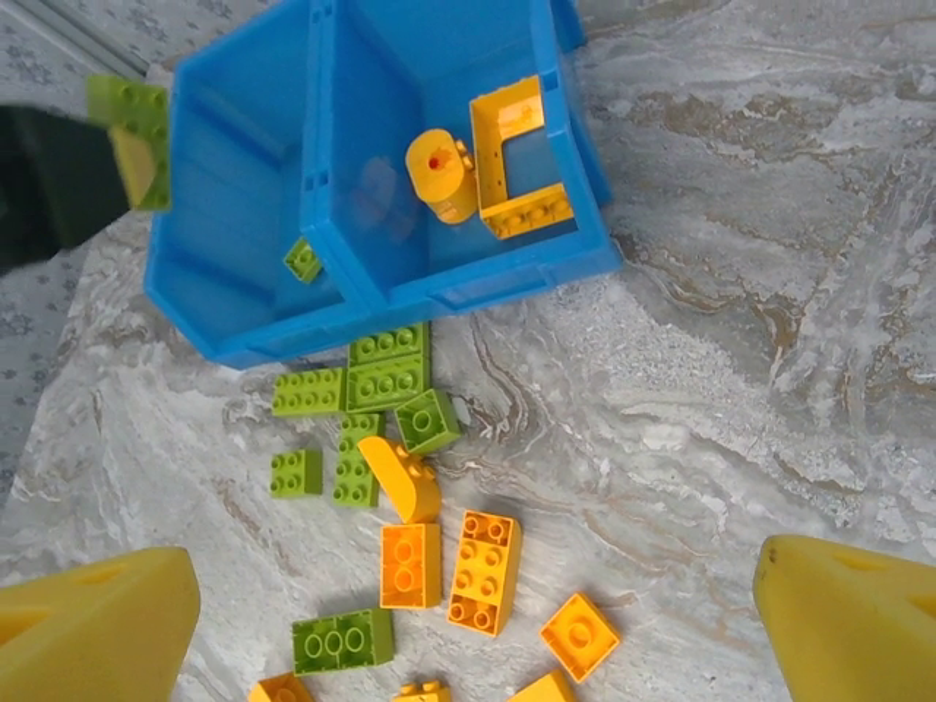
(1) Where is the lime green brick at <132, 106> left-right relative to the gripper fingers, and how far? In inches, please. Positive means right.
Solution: -6.4
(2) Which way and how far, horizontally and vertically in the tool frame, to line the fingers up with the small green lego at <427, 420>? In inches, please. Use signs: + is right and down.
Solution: [-1.1, 5.0]
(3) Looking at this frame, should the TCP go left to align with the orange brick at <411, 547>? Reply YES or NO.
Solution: YES.
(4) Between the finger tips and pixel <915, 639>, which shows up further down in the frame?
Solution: Pixel <915, 639>.
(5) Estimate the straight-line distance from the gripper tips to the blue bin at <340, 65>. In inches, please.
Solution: 14.3
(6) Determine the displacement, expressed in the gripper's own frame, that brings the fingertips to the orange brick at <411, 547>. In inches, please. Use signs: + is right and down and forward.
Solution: [-1.4, 7.2, 7.6]
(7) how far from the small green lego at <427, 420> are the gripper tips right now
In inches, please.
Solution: 11.1
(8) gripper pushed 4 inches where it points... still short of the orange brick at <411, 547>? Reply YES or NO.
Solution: YES.
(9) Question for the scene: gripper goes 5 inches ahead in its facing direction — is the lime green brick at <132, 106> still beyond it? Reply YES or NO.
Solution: YES.
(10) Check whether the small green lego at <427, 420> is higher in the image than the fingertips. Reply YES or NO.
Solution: YES.
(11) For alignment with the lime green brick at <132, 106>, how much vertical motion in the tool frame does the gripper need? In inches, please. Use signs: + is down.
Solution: -2.5
